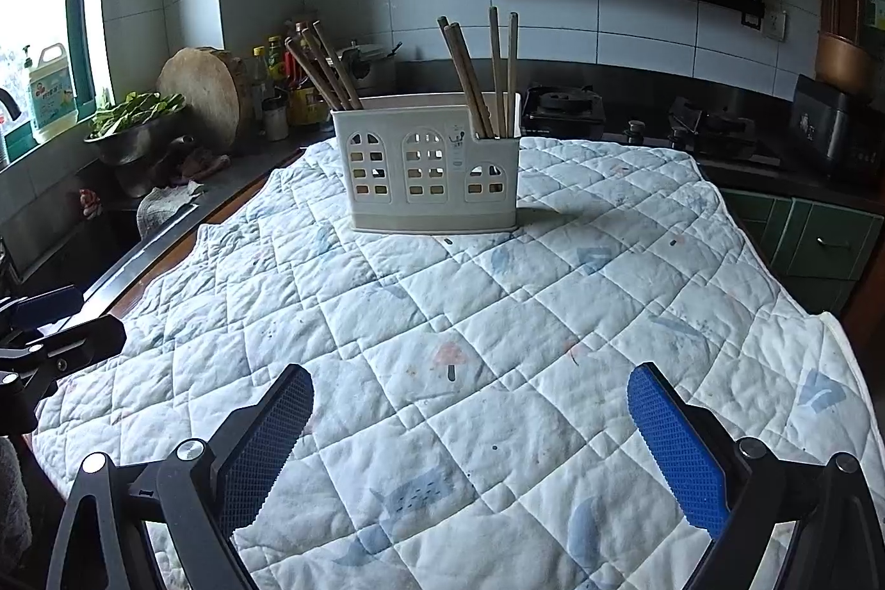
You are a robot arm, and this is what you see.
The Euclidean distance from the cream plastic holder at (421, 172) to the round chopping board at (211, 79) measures 69 centimetres.
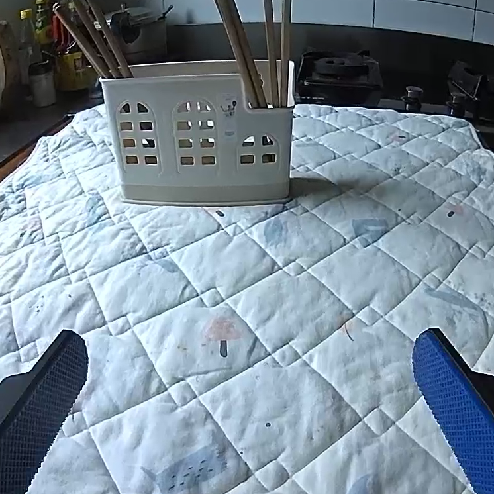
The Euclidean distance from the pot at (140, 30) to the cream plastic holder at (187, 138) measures 77 centimetres.
